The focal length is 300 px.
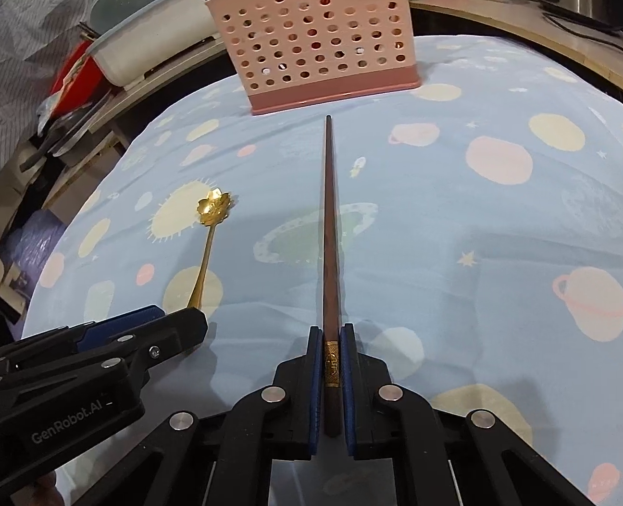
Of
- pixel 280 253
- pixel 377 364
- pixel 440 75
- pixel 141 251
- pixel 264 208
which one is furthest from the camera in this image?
pixel 440 75

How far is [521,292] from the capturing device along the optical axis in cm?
11.1

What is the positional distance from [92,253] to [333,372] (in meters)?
0.28

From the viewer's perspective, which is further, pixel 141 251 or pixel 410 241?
pixel 141 251

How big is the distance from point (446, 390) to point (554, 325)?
0.194 ft

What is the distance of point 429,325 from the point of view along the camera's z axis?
0.12 m

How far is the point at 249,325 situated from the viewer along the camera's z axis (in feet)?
0.48

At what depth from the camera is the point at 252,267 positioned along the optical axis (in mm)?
168

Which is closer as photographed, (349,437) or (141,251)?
(349,437)

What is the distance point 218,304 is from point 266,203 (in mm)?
77

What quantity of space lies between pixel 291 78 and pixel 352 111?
3.03 inches

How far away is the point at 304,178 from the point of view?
7.96 inches

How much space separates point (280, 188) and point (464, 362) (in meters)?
0.16

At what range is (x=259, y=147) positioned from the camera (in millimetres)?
250

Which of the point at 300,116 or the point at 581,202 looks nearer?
the point at 581,202

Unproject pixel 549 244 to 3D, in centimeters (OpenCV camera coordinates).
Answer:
(12.3, -0.6, 11.8)

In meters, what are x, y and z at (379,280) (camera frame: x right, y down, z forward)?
(0.032, 0.013, 0.139)

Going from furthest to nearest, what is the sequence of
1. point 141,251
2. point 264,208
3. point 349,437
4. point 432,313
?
1. point 141,251
2. point 264,208
3. point 432,313
4. point 349,437

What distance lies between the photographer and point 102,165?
625mm

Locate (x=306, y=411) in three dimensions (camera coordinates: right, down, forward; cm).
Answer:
(-0.2, 4.3, 7.2)

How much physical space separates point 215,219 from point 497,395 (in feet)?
0.64

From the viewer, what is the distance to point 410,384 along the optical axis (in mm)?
106

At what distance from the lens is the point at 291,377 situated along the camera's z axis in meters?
0.09
